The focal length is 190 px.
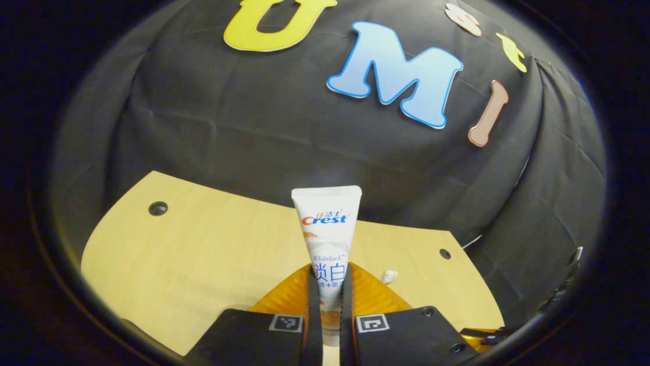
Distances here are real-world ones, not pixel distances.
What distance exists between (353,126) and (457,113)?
0.409 metres

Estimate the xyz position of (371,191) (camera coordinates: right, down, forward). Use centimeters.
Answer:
(17.2, 3.4, 66.0)

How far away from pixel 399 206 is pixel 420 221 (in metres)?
0.177

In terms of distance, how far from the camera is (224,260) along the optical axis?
12.81 inches

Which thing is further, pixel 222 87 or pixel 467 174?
pixel 467 174

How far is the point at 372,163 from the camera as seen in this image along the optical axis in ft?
1.991

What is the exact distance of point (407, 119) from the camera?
1.735ft

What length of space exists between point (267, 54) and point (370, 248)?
0.765 metres

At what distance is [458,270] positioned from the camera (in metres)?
0.471

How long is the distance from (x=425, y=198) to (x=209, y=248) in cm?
77.9

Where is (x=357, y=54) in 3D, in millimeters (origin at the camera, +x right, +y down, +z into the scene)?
(96, -451, 435)

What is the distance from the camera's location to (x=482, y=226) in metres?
0.825

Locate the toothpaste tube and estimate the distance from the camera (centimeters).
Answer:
[327,226], 9.5 centimeters

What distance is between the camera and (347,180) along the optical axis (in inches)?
25.06

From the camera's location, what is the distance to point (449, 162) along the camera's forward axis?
604 mm

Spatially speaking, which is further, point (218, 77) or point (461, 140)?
point (461, 140)

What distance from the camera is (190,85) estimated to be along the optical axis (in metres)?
0.440

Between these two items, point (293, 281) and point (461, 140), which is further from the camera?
point (461, 140)
